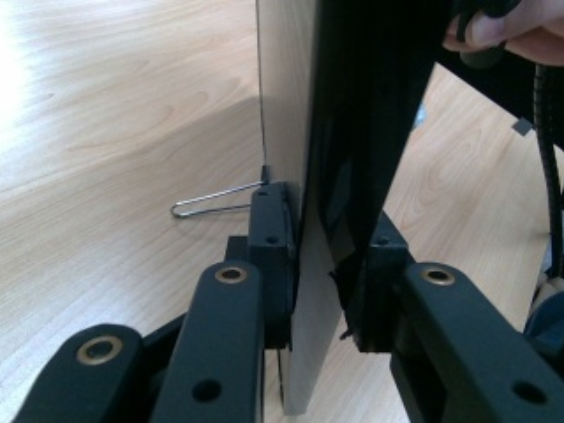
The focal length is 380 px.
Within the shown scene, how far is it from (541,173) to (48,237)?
1.800 ft

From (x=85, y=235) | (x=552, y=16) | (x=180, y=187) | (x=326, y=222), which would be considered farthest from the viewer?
(x=180, y=187)

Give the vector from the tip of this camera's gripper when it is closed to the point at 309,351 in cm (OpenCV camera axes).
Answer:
(0.2, 3.7, 0.8)

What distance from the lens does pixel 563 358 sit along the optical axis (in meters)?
0.060

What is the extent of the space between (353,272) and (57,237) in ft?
0.736

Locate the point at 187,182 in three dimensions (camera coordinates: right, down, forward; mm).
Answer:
(-74, -23, 299)

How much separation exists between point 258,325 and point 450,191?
39.1cm

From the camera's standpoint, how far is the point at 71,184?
264mm

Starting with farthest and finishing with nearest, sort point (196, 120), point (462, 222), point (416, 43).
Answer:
point (462, 222), point (196, 120), point (416, 43)

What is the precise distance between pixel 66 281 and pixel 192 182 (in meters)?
0.116

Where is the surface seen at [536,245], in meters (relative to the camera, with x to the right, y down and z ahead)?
(0.267, 0.036, 0.407)

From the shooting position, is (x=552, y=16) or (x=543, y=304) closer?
(x=552, y=16)

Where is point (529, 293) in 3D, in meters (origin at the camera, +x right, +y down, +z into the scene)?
(0.231, 0.076, 0.361)

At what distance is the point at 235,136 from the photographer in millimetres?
347

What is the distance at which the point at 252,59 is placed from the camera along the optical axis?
431 mm

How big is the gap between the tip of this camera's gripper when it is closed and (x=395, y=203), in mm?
273

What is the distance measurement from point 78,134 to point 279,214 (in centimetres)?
25.5

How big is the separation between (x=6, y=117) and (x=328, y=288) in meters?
0.302

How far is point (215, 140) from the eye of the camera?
336 mm

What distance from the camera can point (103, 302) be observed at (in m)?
0.226

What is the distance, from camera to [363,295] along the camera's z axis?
8.1 cm

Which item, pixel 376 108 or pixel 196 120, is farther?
pixel 196 120

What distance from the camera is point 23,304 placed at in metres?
0.210

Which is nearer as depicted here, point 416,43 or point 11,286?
point 416,43

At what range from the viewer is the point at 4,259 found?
22.0 cm

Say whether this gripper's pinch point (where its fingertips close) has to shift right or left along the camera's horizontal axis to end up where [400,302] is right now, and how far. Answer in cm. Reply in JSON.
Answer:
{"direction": "right", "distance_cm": 1.7}

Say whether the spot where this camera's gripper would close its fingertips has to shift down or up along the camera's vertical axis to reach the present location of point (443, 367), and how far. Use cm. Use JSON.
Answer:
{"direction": "down", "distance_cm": 1.6}
